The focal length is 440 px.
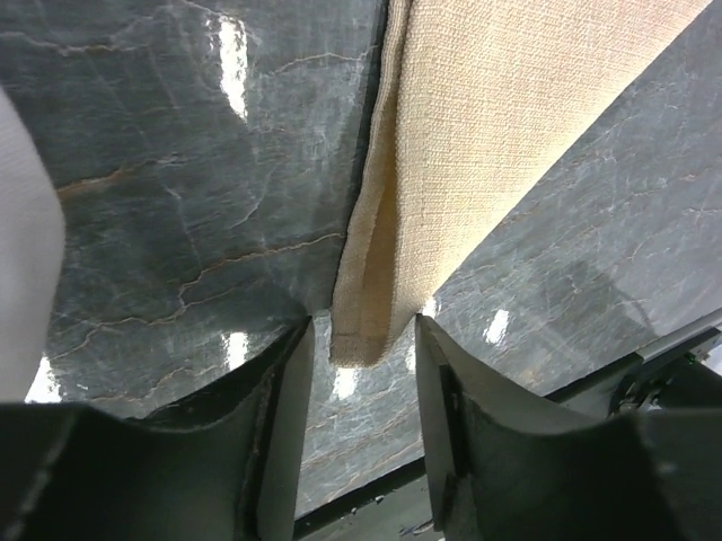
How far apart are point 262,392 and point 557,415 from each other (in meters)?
0.053

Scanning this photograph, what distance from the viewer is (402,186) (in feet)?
0.407

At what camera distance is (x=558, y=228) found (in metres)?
0.206

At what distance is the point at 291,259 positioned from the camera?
133 mm

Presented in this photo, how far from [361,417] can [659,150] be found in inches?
7.73

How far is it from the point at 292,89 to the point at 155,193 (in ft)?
0.134

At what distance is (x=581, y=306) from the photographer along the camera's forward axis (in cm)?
26.9

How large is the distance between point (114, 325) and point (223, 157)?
5.2cm

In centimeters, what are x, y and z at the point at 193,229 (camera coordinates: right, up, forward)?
(-4.4, 1.1, 11.2)

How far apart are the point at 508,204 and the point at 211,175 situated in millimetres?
93

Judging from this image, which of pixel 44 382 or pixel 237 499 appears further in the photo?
pixel 44 382

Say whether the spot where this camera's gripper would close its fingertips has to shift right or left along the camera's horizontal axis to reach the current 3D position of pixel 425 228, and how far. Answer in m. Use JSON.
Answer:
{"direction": "right", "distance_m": 0.019}

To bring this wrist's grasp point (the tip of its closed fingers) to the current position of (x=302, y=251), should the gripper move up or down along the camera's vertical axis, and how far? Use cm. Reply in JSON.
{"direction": "up", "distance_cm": 2.5}

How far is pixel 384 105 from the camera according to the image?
11.5 cm

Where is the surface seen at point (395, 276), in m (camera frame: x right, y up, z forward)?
(0.009, -0.001, 0.136)

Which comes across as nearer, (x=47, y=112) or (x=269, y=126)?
(x=47, y=112)

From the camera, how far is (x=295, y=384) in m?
0.107

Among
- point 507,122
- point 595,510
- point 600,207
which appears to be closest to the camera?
point 595,510

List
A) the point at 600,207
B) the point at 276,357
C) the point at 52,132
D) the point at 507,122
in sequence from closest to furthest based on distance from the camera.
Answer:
the point at 52,132, the point at 276,357, the point at 507,122, the point at 600,207

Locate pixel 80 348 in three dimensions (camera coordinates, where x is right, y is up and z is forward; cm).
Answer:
(-7.4, -2.0, 11.2)

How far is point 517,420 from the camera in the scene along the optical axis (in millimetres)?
65

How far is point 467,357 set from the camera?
106 mm

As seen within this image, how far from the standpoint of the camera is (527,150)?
140mm

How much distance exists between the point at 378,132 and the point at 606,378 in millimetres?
355

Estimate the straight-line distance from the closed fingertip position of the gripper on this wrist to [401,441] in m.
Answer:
0.116

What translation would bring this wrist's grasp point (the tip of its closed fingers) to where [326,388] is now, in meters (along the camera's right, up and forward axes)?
(-0.015, -0.028, 0.027)

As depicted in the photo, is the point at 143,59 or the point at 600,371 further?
the point at 600,371
